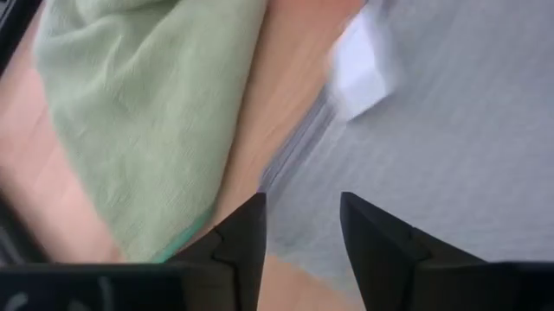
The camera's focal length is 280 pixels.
[request] Does the sage green towel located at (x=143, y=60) lie left or right of the jaws?
[reply] left
[request] Measure how far the white tag sits above or below the gripper's centerline in the wrist view. A rough figure will do.
[reply] up 0.04 m
[request] Relative to where the hand is now, is the white tag left or right?
[reply] right
[request] up or down in the cam view to aim at the sage green towel
[reply] up
[request] How far away along the pointing direction is the white tag from the gripper fingertips? A rough figure will do.
[reply] about 0.06 m
